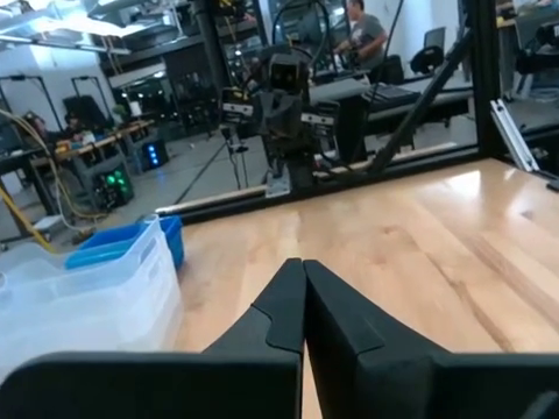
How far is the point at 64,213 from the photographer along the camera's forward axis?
4013 mm

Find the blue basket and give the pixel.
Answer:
[132,242]

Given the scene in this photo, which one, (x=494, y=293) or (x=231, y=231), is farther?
(x=231, y=231)

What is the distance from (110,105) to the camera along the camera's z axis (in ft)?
15.733

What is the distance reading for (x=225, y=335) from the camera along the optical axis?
63mm

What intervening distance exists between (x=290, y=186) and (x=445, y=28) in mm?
3907

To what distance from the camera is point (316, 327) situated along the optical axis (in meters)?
0.085

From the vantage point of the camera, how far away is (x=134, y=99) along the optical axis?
4.836 m

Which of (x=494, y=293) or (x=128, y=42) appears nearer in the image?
(x=494, y=293)

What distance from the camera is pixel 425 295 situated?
383 mm

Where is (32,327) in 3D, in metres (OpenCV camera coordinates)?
(-0.224, 0.107, 0.331)

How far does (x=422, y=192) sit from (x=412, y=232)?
14.7cm

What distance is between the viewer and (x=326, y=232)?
584mm

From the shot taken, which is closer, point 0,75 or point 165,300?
point 165,300

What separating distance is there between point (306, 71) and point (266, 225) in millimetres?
264

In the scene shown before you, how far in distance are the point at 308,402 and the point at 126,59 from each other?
5.262m

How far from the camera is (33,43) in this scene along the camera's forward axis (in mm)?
4440

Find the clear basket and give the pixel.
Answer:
(66, 305)

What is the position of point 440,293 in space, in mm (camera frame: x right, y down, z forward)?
(161, 84, 380)
